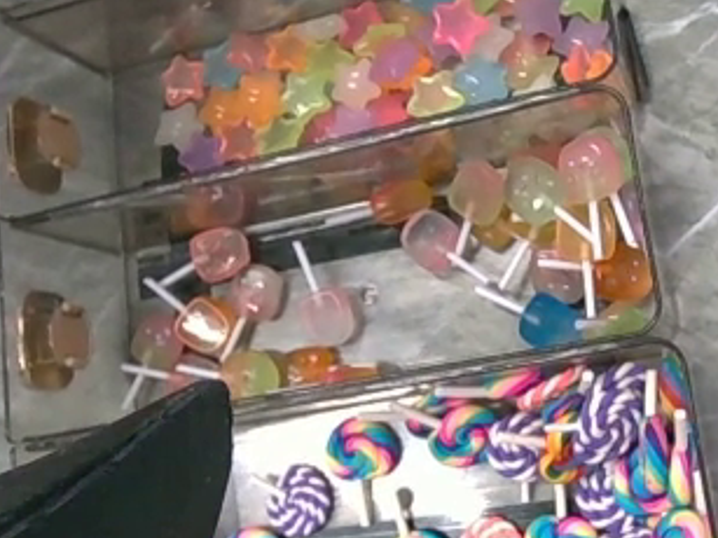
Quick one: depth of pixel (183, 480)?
134 millimetres.
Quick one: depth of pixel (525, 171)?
315 millimetres.
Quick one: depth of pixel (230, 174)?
325 millimetres.
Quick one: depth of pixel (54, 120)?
387 millimetres.
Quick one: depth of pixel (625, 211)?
298 millimetres.
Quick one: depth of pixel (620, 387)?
284 millimetres.
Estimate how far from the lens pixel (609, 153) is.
293 millimetres.
